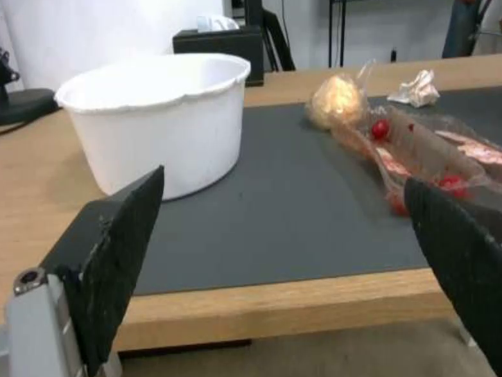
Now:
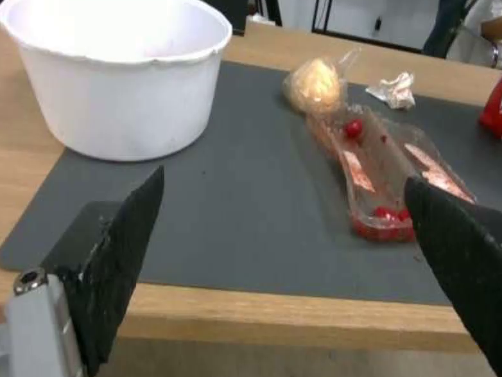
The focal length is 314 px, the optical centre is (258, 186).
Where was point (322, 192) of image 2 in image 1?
[357, 187]
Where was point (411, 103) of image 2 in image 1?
[436, 96]
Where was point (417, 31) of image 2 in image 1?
[434, 50]
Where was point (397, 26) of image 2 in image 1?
[412, 51]
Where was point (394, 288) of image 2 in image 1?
hidden
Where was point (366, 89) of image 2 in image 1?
[388, 98]
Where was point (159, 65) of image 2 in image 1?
[189, 99]
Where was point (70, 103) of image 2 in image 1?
[117, 154]
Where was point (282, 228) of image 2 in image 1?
[321, 223]
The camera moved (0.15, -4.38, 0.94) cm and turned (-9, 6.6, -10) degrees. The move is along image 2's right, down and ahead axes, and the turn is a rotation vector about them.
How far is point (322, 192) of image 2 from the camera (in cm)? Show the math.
Same point in image 1: (357, 187)
Lens distortion: small
Without the rotation = (357, 187) rotated by (9, -6.6, 10) degrees = (322, 152)
Parallax in y = 152 - 192 = -40 px
Pixels from centre = 152 - 186 = -34 px
Depth = (focal length * move down - pixels from centre * move ahead) / parallax = (314 * (-4.38) - (-34) * 0.94) / (-40) = (-1375.32 - (-31.96)) / (-40) = -1343.36 / (-40) = 33.6 cm
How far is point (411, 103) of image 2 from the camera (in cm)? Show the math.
Same point in image 1: (436, 96)
Lens distortion: small, but non-square pixels can throw off triangulation
Depth by eye ~ 53.5 cm
